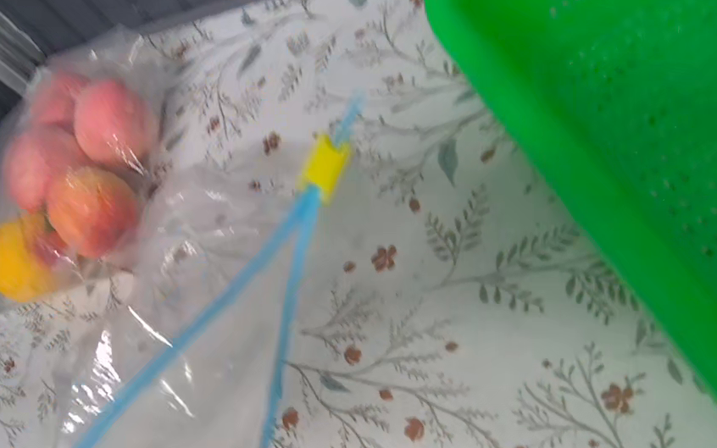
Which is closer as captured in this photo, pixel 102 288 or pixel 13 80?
pixel 102 288

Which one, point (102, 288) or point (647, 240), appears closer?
point (647, 240)

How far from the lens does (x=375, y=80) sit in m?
0.432

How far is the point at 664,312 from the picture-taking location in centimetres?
20.5

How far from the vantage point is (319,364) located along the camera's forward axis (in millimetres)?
349

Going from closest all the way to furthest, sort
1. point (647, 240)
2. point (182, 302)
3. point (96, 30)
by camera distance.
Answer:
point (647, 240), point (182, 302), point (96, 30)

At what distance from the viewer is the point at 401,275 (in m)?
0.355

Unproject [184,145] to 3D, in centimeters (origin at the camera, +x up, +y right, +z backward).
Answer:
(6.4, -15.7, -49.5)

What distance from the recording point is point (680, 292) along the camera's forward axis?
204 mm

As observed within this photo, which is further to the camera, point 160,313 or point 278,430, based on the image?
point 160,313

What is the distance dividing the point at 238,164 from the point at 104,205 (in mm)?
110

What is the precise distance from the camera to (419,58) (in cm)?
42.5

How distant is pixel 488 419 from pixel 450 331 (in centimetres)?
5.0

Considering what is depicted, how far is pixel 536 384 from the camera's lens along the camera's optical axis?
0.979ft

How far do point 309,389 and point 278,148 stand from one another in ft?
0.600

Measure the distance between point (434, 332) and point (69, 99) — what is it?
37.0cm

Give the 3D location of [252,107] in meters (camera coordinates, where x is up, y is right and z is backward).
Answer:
(0.089, -0.091, -0.478)

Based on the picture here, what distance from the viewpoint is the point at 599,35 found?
36.6 centimetres

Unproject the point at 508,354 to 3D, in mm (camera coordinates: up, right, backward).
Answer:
(-65, 75, -310)

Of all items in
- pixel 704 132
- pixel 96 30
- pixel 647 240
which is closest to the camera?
pixel 647 240

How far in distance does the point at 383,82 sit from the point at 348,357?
0.191 m

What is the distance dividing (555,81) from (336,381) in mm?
208

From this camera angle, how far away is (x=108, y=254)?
43.7 cm
